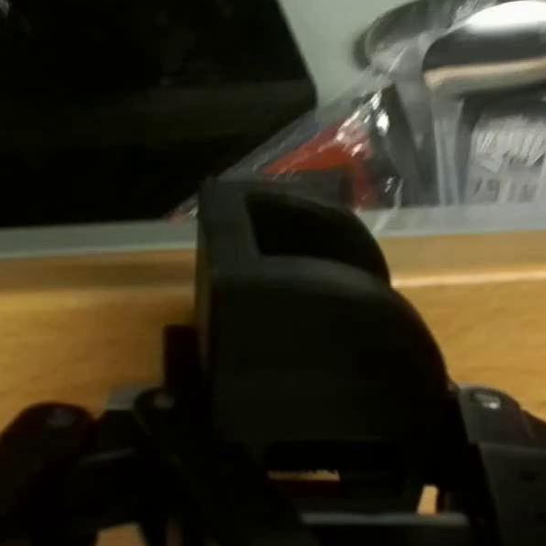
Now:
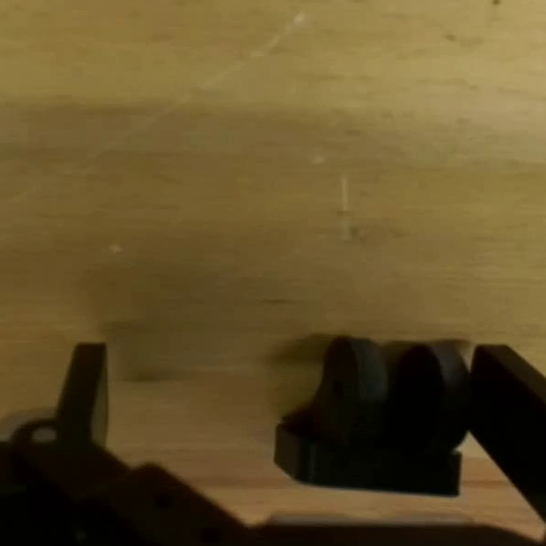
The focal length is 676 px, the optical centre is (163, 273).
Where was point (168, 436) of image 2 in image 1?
out of view
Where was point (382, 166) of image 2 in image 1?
out of view
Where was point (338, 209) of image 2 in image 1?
out of view
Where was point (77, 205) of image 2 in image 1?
out of view
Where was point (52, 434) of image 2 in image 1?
on the gripper
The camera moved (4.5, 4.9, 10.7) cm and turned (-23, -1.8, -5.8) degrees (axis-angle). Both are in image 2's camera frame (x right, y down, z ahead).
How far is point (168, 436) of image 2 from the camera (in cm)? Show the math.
Same point in image 1: out of view, so can't triangulate
Depth by eye: about 18.7 cm
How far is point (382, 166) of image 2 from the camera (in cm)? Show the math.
Same point in image 1: out of view, so can't triangulate
Depth by eye: about 13.1 cm
